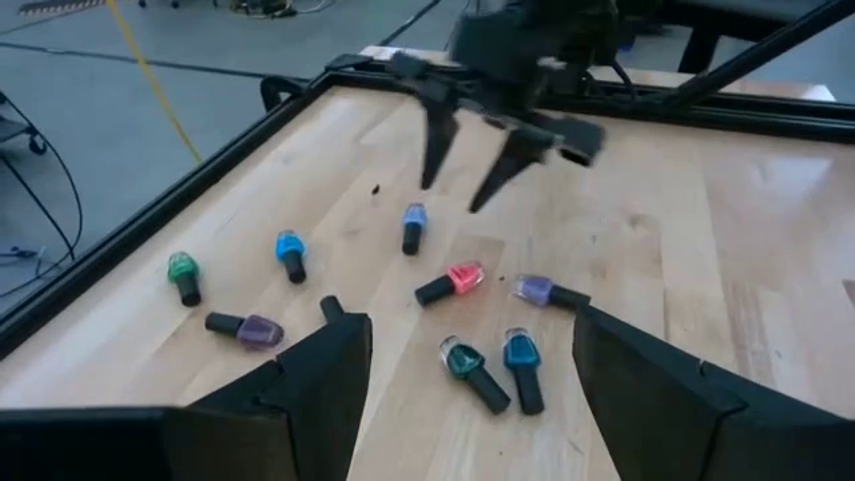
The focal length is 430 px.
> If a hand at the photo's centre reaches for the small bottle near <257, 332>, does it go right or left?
Left.
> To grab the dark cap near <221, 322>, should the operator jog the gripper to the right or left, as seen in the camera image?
Left.
